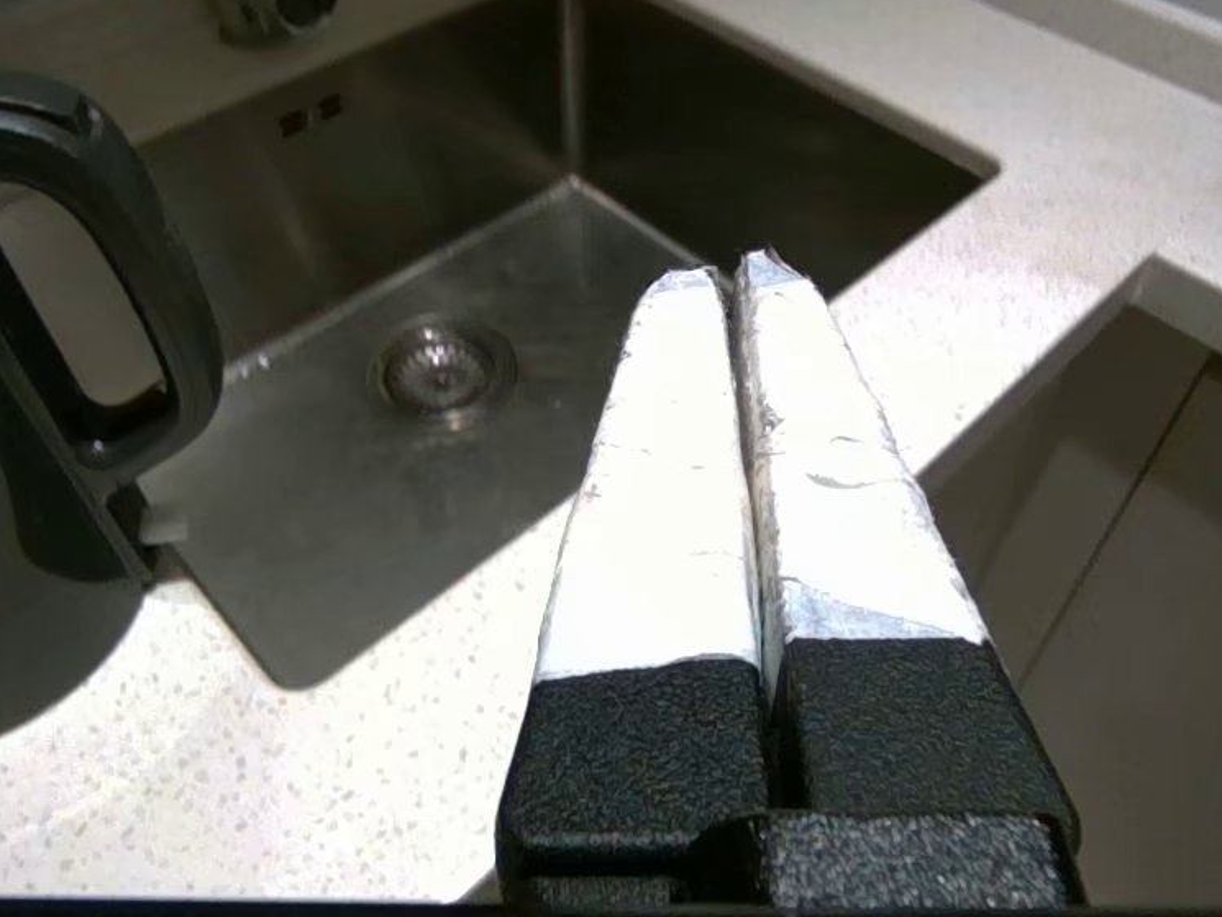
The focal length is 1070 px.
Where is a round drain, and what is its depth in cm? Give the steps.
Pixel: (442, 369)
Endpoints: (376, 361), (513, 380)
Apparent span = √((513 - 376)² + (380 - 361)²) = 138 px
Physical span ≈ 10.3 cm
Depth = focal length × physical span / apparent span = 1070 × 10.3 / 138 = 79.9 cm
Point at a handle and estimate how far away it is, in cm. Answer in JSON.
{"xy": [5, 127], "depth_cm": 27.4}
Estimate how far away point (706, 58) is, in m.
0.79
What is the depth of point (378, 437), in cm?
75.5
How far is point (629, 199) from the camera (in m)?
0.91
